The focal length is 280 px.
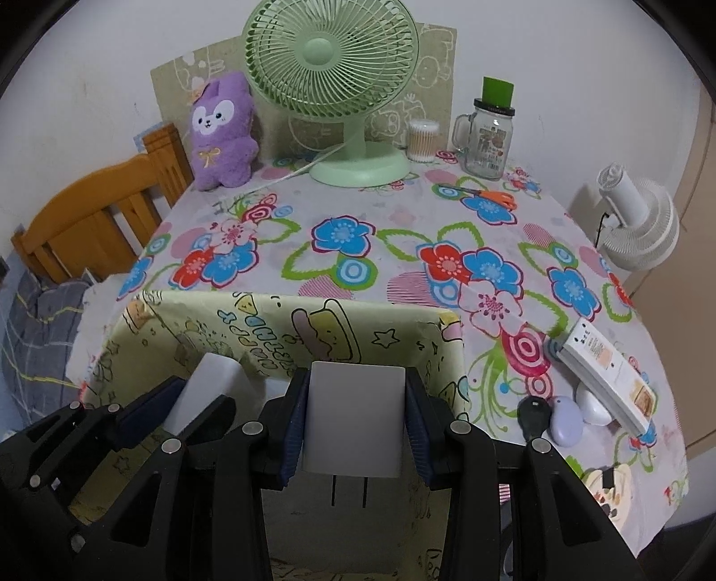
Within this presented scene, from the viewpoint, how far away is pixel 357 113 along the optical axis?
0.291 m

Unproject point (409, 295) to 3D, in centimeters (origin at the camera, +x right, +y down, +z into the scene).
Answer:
(5.0, -1.0, 25.4)

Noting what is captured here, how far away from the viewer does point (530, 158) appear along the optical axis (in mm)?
498

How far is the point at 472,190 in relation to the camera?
1.252 ft

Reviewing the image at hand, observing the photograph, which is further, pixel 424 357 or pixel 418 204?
pixel 418 204

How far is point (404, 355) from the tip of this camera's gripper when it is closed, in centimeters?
3.0

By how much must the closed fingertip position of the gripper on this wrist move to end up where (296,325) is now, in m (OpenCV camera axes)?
(-0.031, -0.027, 0.010)

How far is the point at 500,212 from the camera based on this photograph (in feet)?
1.129

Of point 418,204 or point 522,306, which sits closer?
point 522,306

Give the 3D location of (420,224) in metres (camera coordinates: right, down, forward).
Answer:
(0.080, -0.102, 0.324)

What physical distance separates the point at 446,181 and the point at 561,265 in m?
0.225

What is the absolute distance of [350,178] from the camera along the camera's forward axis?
38.6 cm

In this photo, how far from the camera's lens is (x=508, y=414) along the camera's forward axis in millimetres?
179

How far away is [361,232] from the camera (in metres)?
0.317

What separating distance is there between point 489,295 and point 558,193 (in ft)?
2.017

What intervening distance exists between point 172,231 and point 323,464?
42.3 centimetres

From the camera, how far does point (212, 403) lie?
112 millimetres

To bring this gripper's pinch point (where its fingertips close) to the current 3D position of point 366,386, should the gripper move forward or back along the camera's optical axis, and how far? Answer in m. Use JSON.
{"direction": "back", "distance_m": 0.025}

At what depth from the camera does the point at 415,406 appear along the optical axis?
3.54 inches

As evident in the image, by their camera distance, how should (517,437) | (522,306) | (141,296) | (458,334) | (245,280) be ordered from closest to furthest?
(458,334) < (141,296) < (517,437) < (522,306) < (245,280)

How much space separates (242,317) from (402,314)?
8.4cm

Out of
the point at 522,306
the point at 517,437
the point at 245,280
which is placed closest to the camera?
the point at 517,437

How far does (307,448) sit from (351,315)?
2.50 inches

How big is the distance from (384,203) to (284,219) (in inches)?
5.36

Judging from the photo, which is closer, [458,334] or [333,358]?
[458,334]

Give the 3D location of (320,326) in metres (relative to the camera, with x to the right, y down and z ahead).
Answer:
(-0.018, 0.010, 0.137)

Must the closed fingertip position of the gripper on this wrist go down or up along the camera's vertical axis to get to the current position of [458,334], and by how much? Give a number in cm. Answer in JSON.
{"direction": "up", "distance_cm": 2.4}
